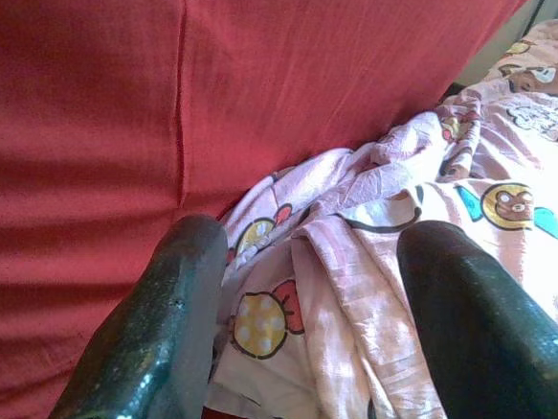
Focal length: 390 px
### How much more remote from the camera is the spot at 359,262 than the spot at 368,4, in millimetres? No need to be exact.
69

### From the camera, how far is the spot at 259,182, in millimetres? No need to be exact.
470

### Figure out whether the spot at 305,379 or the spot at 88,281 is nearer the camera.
spot at 88,281

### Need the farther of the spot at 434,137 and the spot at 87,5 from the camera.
spot at 434,137

